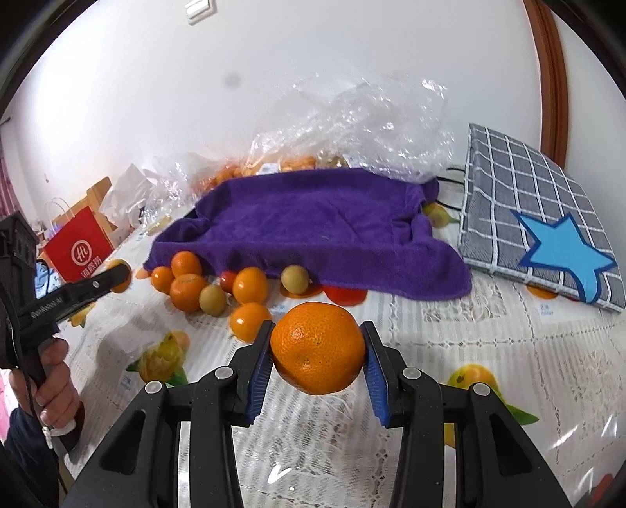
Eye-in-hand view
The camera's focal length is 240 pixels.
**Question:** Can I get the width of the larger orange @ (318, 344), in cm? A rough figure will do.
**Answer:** 4 cm

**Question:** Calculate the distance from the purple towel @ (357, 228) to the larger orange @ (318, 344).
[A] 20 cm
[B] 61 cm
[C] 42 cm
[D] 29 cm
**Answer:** A

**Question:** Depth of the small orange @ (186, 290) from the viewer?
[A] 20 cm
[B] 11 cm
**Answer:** A

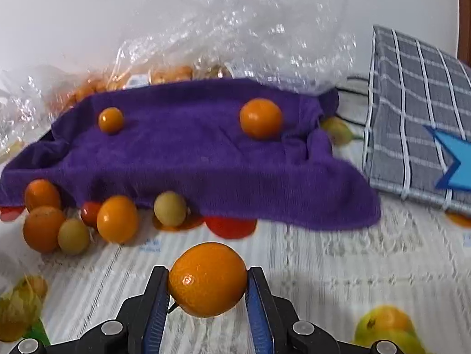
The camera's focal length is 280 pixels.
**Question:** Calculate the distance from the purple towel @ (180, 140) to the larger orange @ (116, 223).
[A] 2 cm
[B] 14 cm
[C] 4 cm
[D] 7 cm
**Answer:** B

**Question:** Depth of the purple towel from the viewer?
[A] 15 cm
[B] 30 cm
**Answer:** B

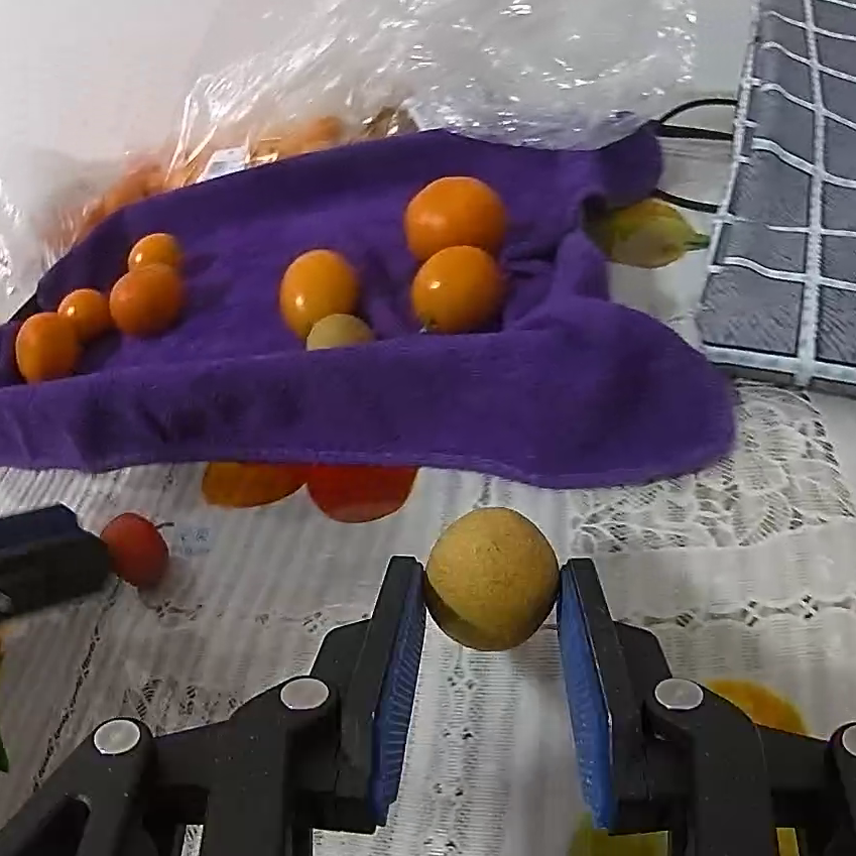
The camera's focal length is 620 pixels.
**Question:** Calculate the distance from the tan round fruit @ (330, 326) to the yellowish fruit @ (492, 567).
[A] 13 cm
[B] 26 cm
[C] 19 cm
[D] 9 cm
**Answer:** A

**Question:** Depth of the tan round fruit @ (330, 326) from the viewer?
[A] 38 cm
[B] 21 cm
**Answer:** B

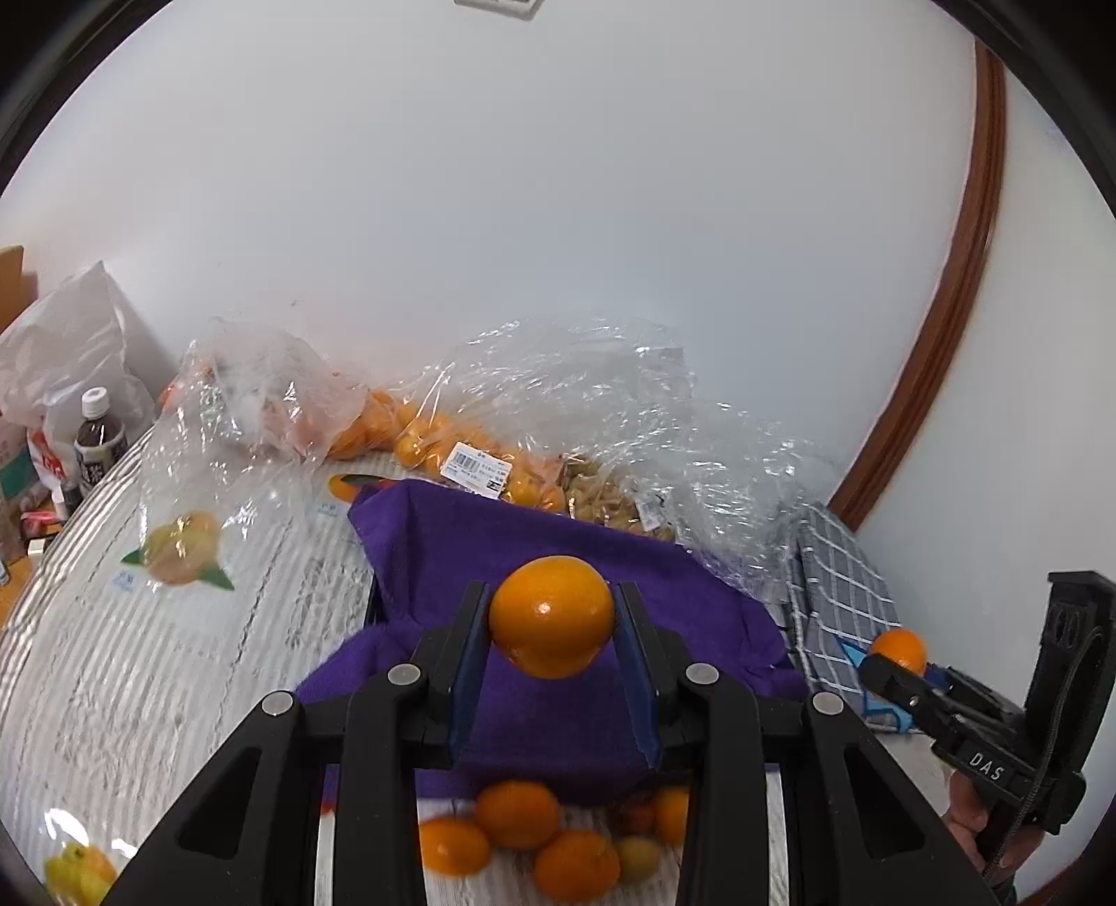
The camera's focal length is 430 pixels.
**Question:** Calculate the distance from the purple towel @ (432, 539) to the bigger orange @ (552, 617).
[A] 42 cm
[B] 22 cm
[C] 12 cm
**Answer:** B

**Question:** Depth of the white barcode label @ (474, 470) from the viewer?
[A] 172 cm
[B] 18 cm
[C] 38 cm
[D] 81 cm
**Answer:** C

